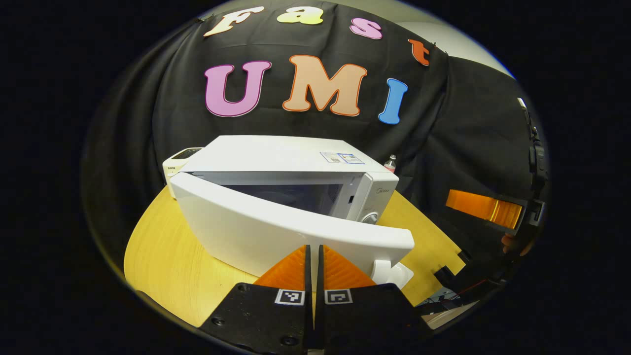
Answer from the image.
**Which one is less deep in the scene, the point at (x=366, y=102) or the point at (x=316, y=222)?
A) the point at (x=366, y=102)
B) the point at (x=316, y=222)**
B

**How far off is the point at (x=435, y=194) from whoever took this picture?
A) 15.2 in
B) 29.9 in**
B

**Depth comparison between the point at (x=221, y=178) and the point at (x=236, y=274): which is farther?
A) the point at (x=236, y=274)
B) the point at (x=221, y=178)**
A

